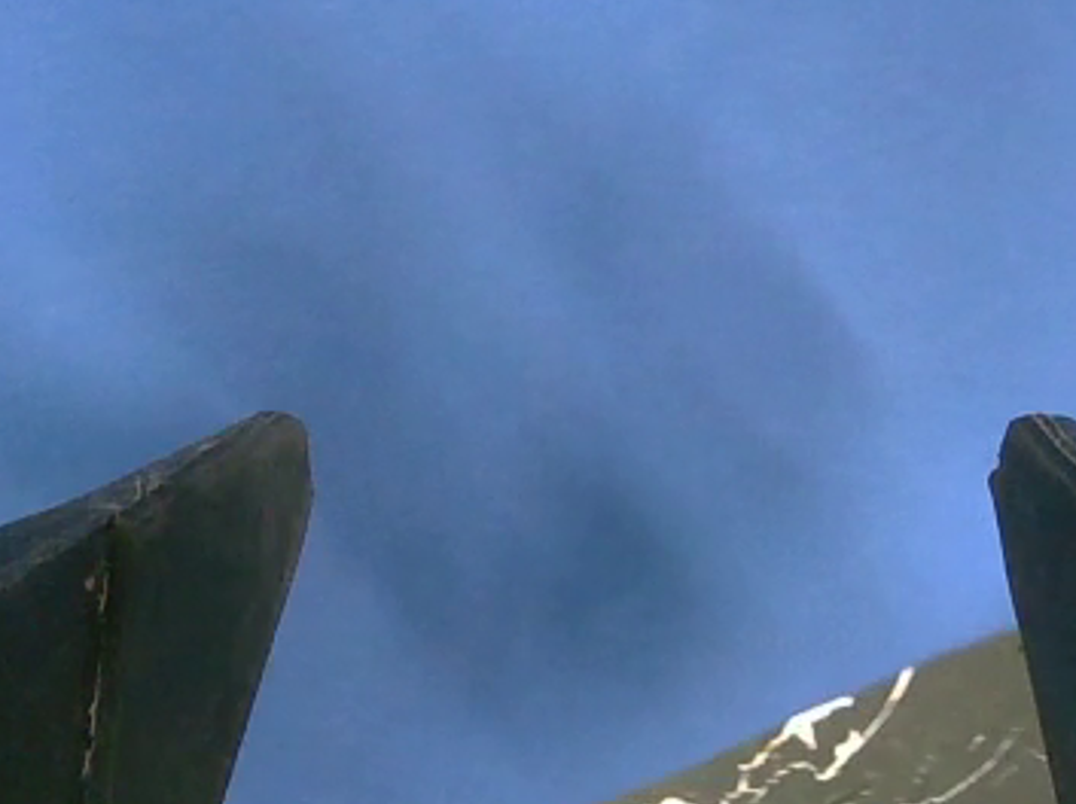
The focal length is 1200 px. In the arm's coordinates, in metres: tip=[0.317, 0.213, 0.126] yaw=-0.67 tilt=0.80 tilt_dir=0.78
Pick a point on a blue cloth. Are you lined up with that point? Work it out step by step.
Blue cloth: pixel (656, 44)
Going straight down, the gripper lands at: (619, 379)
Error right in the picture ≈ 0.006 m
Error up in the picture ≈ 0.055 m
Picture right, in the arm's axes = (cos(yaw), sin(yaw)) = (cos(-0.67), sin(-0.67)) = (0.784, -0.621)
Picture up, in the arm's axes = (-sin(yaw), cos(yaw)) = (0.621, 0.784)
Move = error right * picture right + error up * picture up = 0.006 * (0.784, -0.621) + 0.055 * (0.621, 0.784) = (0.039, 0.039) m
Goal = tip + move = (0.317, 0.213) + (0.039, 0.039) = (0.356, 0.252) m
Length of the move = sqrt(0.039^2 + 0.039^2) = 0.055 m
Lined up (within 0.02 m)? 0.055 >= 0.02, so no
